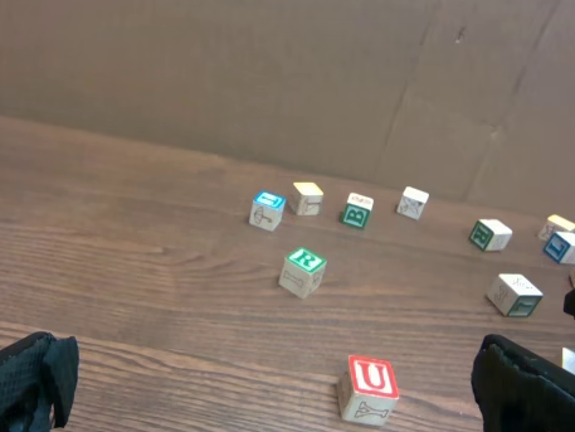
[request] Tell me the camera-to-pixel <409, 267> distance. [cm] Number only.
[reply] 45.6
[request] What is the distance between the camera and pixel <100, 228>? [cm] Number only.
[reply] 39.7
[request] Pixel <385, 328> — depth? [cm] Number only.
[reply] 36.7
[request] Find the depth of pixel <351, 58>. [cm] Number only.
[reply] 54.8
